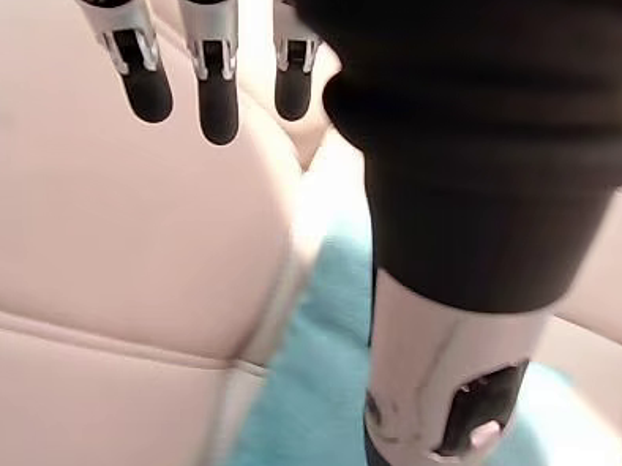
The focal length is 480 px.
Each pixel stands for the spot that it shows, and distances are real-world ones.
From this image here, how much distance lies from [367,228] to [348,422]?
163 millimetres

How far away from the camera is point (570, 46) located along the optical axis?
0.173 ft

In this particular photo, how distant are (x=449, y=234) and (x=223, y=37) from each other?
95 mm

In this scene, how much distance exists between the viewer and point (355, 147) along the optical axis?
0.069m

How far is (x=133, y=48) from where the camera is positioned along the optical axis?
0.130 meters

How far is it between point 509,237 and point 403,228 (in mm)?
14

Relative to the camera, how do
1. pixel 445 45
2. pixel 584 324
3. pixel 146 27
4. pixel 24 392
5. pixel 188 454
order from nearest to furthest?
pixel 445 45 < pixel 146 27 < pixel 24 392 < pixel 188 454 < pixel 584 324

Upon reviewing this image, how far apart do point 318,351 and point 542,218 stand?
32.0 cm

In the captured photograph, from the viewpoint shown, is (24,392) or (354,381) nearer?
(24,392)

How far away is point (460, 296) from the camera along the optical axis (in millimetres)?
71

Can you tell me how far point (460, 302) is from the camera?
7.2cm

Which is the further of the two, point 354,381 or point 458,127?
point 354,381

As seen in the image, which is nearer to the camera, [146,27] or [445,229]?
[445,229]

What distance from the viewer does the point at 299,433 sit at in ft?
1.132

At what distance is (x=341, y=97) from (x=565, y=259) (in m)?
0.038

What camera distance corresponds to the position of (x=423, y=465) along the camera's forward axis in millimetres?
89

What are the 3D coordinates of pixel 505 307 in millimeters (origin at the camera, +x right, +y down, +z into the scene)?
(28, 11, 70)

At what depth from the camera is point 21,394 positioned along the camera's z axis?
23.3 centimetres

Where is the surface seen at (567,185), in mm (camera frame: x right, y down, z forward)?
(31, -6, 60)

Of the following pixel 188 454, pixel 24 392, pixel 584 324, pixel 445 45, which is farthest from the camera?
pixel 584 324

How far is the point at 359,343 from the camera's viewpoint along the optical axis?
1.162 ft

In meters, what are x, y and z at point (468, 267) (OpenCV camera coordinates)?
(0.022, 0.005, 0.068)
